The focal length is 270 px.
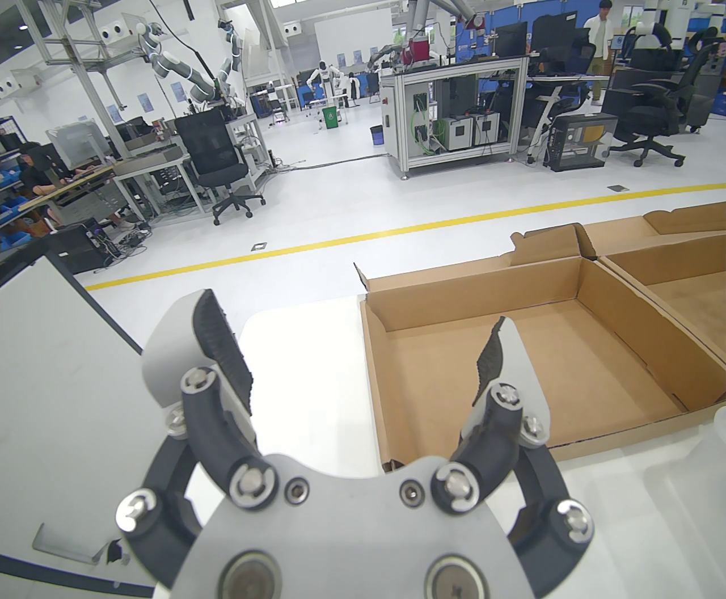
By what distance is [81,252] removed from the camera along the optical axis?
267.0cm

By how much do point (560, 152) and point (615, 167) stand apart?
538 mm

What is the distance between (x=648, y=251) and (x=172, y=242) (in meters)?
3.481

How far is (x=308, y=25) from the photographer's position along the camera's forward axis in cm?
515.1

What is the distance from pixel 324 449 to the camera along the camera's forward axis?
0.307 meters

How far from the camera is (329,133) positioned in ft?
16.800

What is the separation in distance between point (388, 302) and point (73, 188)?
160.45 inches

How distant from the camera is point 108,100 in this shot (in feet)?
12.284

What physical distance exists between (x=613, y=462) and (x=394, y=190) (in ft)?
9.425

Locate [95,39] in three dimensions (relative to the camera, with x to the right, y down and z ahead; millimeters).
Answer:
(-3279, -3355, 2943)

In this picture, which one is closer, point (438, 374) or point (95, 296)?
point (438, 374)

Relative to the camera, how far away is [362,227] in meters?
2.311

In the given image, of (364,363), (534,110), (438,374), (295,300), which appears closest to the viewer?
(438,374)

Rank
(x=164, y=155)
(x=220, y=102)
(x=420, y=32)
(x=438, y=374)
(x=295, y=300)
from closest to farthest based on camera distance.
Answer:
(x=438, y=374) < (x=295, y=300) < (x=420, y=32) < (x=164, y=155) < (x=220, y=102)

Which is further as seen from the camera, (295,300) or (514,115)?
(514,115)

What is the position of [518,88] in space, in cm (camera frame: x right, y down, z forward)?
(162.2, -211.6, 251.1)

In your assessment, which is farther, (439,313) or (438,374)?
(439,313)

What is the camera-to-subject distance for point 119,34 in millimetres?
3046

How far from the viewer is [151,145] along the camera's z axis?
3331 mm

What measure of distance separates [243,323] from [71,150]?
3403 mm

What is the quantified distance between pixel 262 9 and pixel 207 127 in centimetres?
418.8

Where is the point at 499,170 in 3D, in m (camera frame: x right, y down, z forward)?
(1.504, -1.366, 2.722)

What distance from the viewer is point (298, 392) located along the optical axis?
1.208 ft
